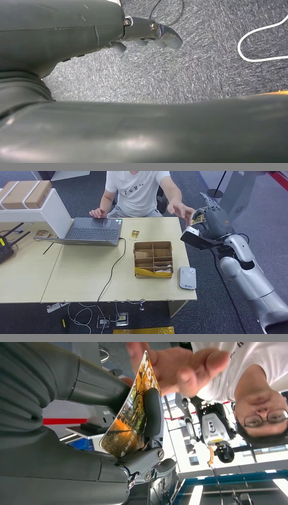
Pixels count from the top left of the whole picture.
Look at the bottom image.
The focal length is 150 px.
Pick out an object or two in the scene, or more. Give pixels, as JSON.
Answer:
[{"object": "ID card", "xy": [131, 418]}]

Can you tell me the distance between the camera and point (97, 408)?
4.174 feet
